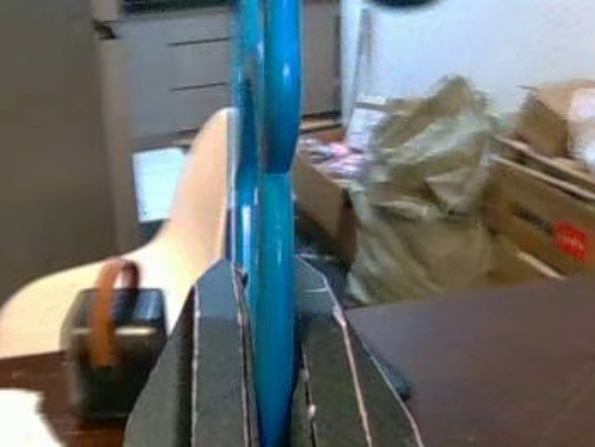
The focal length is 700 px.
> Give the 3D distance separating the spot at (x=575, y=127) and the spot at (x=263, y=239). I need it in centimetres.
141.7 cm.
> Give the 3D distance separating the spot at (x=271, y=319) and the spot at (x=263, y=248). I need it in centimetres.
0.8 cm.
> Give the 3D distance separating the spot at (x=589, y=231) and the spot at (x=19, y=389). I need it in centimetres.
108.7 cm.
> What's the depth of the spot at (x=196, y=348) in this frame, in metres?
0.080 m.
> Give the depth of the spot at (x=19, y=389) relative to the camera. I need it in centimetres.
48.0 cm.
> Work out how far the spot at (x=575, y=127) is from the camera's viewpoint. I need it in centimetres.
138.3 cm.
